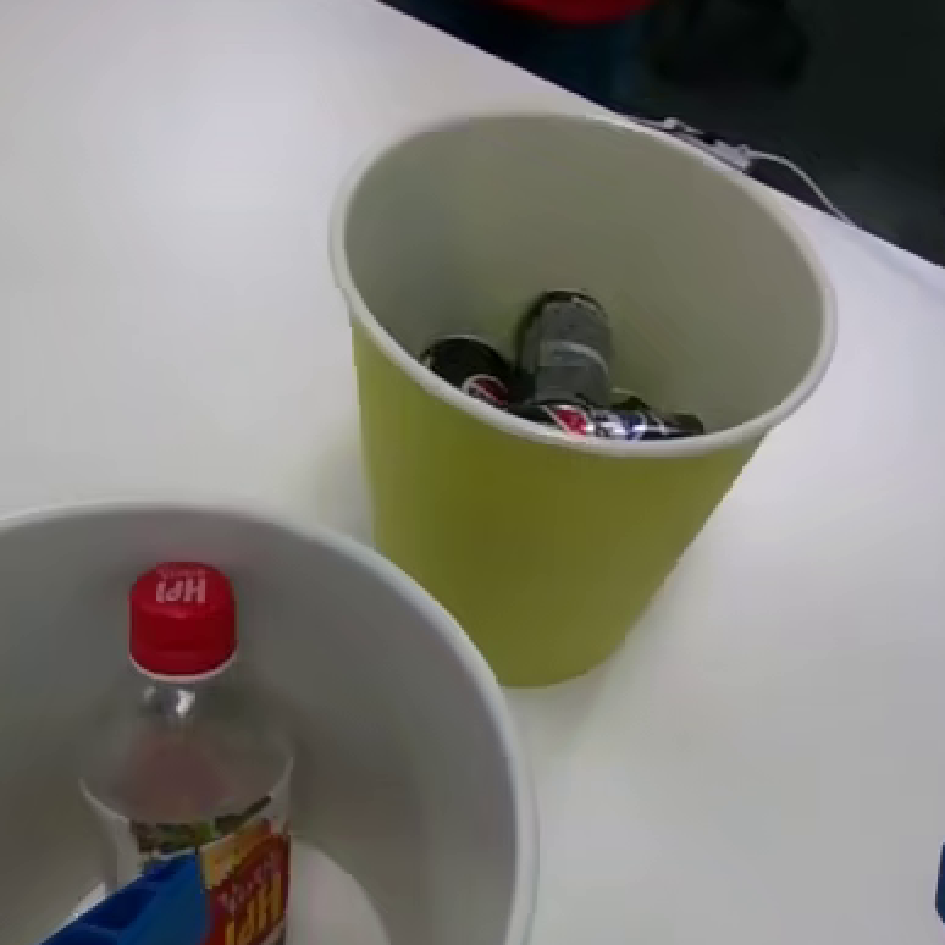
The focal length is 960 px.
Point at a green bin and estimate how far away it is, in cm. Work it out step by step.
Pixel: (538, 526)
Edges: (338, 216), (717, 504)
Span in pixels = sqrt((717 - 338)**2 + (504 - 216)**2) = 476 px
Real span ~ 18.8 cm
Depth = focal length * real span / span in pixels = 960 * 18.8 / 476 = 37.9 cm
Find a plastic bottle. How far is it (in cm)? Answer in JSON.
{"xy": [191, 799], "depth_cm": 29.8}
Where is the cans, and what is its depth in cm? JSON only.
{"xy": [562, 374], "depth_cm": 45.6}
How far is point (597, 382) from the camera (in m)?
0.465
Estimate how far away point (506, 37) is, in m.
1.197
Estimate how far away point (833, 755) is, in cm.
54.8
